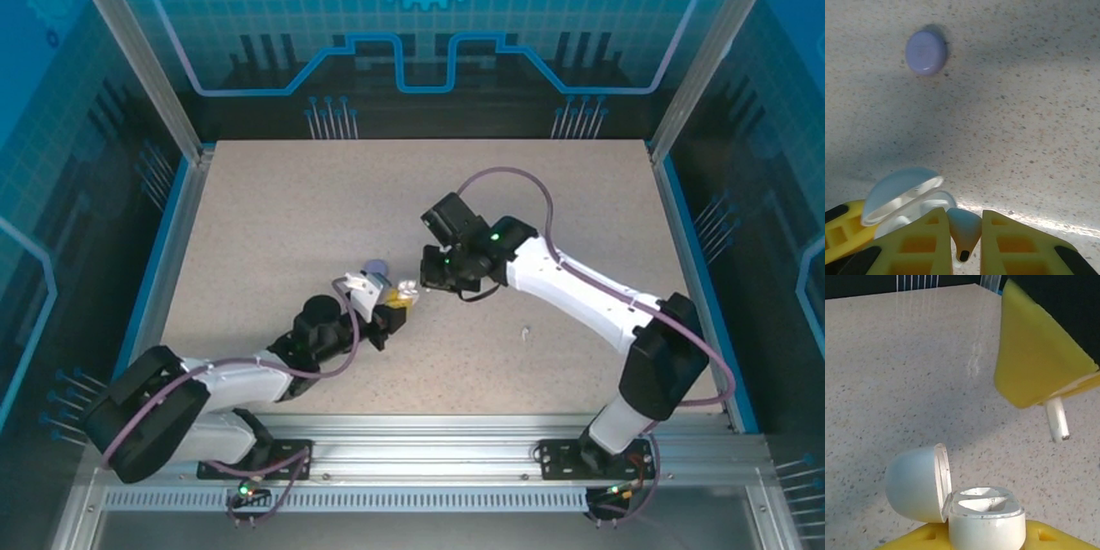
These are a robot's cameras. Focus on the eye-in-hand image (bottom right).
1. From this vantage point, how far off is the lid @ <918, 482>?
~7.7 centimetres
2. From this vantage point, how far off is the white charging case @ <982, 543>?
~7.0 centimetres
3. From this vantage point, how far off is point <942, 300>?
~66.0 centimetres
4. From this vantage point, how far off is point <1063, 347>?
~7.5 centimetres
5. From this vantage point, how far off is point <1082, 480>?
~29.9 centimetres
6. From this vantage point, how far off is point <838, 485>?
~25.7 centimetres
